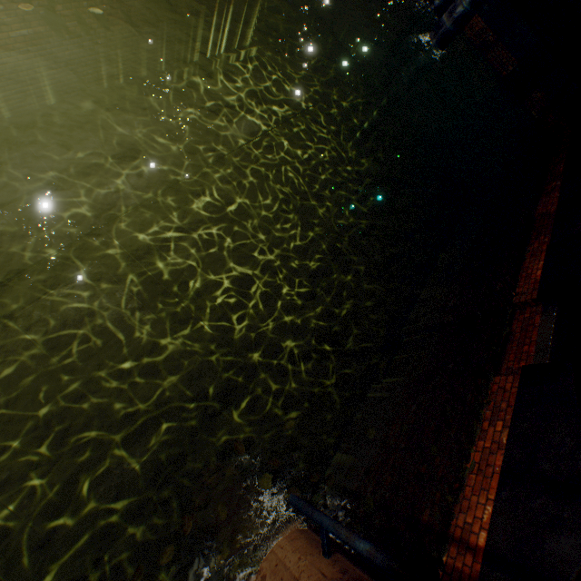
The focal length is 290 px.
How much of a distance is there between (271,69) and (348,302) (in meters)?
8.93

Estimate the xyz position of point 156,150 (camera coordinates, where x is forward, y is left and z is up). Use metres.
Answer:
(7.82, 3.61, 3.78)

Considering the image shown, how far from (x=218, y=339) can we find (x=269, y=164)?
606 cm

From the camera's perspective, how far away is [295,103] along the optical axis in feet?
36.3

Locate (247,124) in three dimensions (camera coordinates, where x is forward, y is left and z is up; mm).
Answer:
(9648, 1432, 5503)

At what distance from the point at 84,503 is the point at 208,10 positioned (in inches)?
451

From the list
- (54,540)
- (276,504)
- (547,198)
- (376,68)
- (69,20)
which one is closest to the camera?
(276,504)

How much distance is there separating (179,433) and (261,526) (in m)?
3.69

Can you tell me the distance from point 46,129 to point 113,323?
4.46m

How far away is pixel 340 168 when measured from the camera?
1144 centimetres

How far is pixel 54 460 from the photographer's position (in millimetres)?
5328

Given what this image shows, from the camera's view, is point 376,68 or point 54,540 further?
point 376,68

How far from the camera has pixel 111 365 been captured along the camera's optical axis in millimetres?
6172

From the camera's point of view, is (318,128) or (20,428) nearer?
(20,428)

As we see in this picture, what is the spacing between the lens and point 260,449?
6422 mm

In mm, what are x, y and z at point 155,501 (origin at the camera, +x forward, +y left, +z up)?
(5523, 2563, -4013)

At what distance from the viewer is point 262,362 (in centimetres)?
739

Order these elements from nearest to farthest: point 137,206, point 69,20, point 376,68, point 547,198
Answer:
1. point 69,20
2. point 137,206
3. point 547,198
4. point 376,68

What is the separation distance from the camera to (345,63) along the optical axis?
1247 centimetres

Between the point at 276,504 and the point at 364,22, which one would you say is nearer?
the point at 276,504

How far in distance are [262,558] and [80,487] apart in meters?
4.64

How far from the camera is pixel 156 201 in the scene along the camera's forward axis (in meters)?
7.60

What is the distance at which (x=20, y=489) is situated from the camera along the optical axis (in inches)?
197
